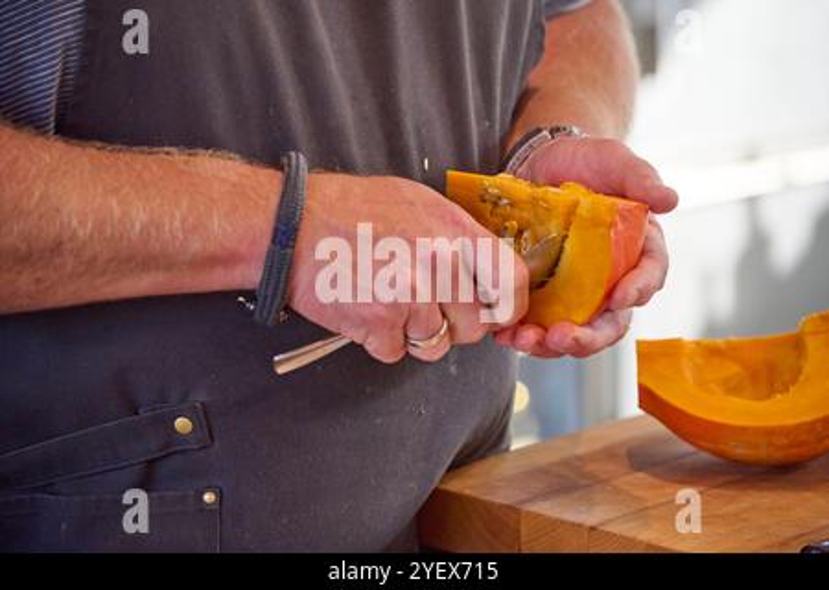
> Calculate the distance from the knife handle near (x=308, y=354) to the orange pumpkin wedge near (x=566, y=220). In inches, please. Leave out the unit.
5.8
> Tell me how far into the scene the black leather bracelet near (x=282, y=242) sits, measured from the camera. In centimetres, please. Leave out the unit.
90.5
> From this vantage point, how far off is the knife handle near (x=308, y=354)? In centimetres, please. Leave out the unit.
95.0
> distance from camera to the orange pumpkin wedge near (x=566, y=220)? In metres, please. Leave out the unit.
0.973
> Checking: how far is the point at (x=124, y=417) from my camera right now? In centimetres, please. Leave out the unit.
96.0
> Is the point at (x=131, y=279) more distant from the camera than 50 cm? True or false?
True
